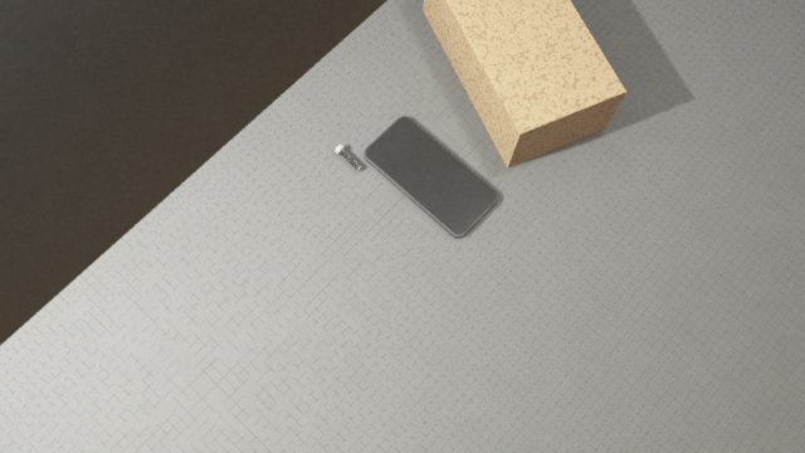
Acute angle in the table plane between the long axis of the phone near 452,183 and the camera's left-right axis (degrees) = 43
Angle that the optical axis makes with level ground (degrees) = 70
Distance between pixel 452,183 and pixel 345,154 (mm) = 121
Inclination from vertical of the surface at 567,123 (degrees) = 0
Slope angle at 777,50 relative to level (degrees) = 0
